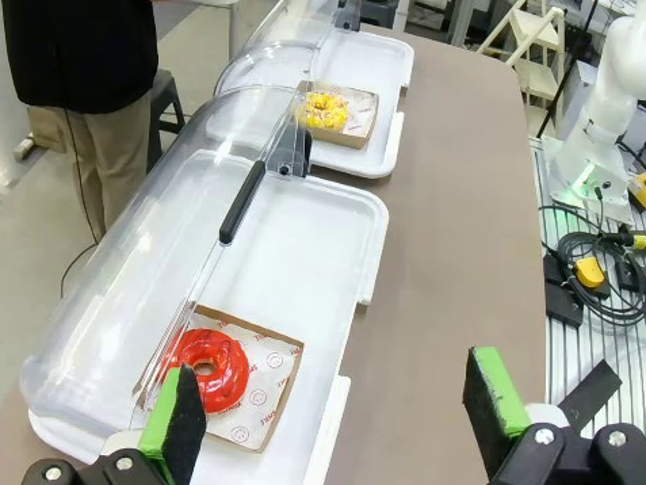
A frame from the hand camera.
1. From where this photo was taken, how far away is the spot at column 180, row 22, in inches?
106.9
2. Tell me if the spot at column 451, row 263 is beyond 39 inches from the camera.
no
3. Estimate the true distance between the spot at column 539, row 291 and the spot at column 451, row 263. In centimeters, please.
13.8
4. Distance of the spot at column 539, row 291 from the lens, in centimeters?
64.9
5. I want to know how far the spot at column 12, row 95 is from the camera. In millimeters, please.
2164
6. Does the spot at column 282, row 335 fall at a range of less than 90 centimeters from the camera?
yes
